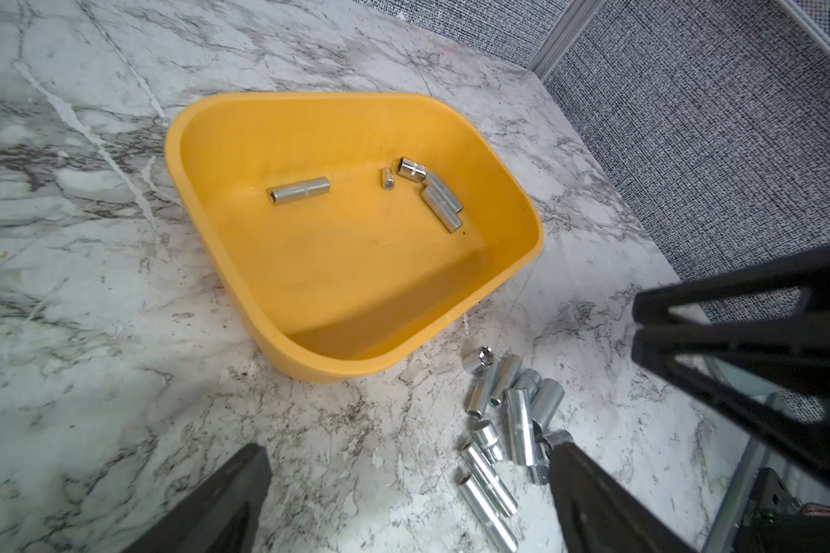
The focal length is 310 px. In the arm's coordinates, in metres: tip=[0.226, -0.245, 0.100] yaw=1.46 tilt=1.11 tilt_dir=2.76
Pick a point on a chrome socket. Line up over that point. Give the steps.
Chrome socket: pixel (294, 191)
Where the gripper would land: (325, 471)
Offset right in the image ≈ -0.048 m
Offset up in the image ≈ 0.158 m
Image right, in the arm's axes = (cos(yaw), sin(yaw)) = (cos(1.46), sin(1.46)) = (0.111, 0.994)
Image up, in the arm's axes = (-sin(yaw), cos(yaw)) = (-0.994, 0.111)
Move = offset right × image right + offset up × image up = -0.048 × (0.111, 0.994) + 0.158 × (-0.994, 0.111) = (-0.162, -0.030) m
Goal = tip + move = (0.226, -0.245) + (-0.162, -0.030) = (0.064, -0.275) m
Length of the move = √((-0.162)² + (-0.030)²) = 0.165 m
Lined up before the move (within 0.02 m)? 0.165 ≥ 0.02, so no
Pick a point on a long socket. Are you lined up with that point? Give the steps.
Long socket: pixel (500, 496)
Where the gripper would land: (325, 471)
Offset right in the image ≈ 0.108 m
Offset up in the image ≈ -0.011 m
Image right, in the arm's axes = (cos(yaw), sin(yaw)) = (cos(1.46), sin(1.46)) = (0.111, 0.994)
Image up, in the arm's axes = (-sin(yaw), cos(yaw)) = (-0.994, 0.111)
Move = offset right × image right + offset up × image up = 0.108 × (0.111, 0.994) + (-0.011) × (-0.994, 0.111) = (0.023, 0.106) m
Goal = tip + move = (0.226, -0.245) + (0.023, 0.106) = (0.249, -0.139) m
Length of the move = √(0.023² + 0.106²) = 0.108 m
Lined up (within 0.02 m)? 0.108 ≥ 0.02, so no
